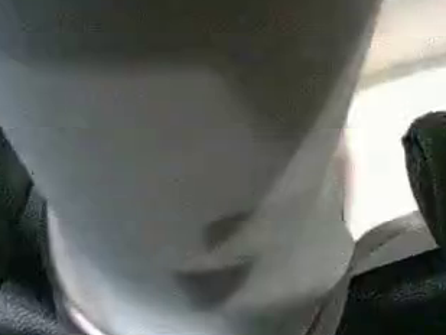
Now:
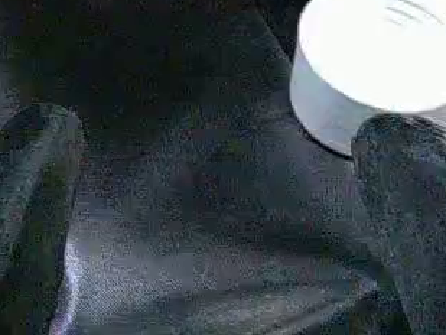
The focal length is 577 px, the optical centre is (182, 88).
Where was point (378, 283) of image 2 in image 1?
hidden
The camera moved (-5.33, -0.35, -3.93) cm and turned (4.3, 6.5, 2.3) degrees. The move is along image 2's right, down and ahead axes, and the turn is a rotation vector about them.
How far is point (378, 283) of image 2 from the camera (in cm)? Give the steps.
In image 1: hidden, so can't triangulate
Depth ≈ 18.2 cm
